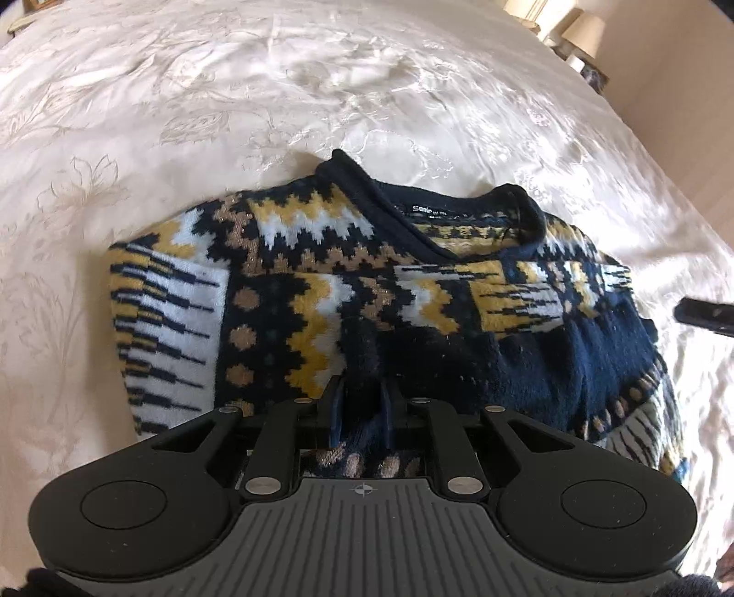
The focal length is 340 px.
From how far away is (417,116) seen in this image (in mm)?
301

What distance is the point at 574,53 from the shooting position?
115.9cm

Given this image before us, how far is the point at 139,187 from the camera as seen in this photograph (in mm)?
168

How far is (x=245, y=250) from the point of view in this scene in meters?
0.170

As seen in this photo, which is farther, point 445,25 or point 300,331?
point 445,25

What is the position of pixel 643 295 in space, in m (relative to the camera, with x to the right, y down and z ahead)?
(0.326, -0.016, 0.302)

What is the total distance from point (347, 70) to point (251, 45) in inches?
4.81

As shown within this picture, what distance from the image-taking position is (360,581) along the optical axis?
4.0 cm

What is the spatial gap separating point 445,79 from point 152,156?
15.41 inches

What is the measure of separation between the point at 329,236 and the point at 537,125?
0.457 meters

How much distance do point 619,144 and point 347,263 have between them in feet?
2.909

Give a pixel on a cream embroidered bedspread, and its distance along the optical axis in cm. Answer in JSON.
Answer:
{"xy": [183, 115], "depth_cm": 20.7}

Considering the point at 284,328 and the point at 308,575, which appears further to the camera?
the point at 284,328

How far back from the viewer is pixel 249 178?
196 millimetres

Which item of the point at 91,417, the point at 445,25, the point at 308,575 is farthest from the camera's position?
the point at 445,25

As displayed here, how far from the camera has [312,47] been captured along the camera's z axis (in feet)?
1.082

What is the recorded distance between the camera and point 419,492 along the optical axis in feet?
0.198

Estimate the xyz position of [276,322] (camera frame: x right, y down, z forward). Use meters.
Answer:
(-0.042, 0.006, 0.156)
